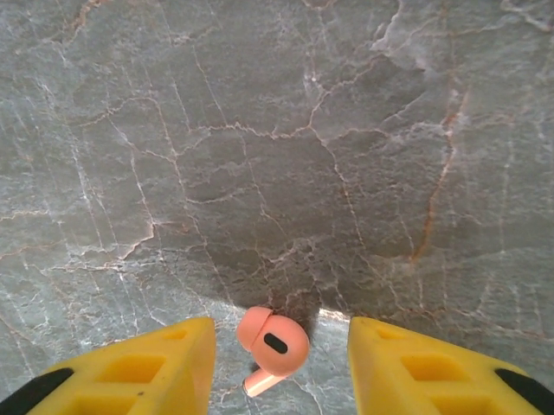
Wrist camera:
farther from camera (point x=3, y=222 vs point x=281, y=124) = point x=3, y=222
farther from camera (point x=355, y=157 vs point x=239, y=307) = point x=239, y=307
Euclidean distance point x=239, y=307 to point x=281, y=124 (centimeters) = 6
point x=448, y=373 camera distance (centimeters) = 7
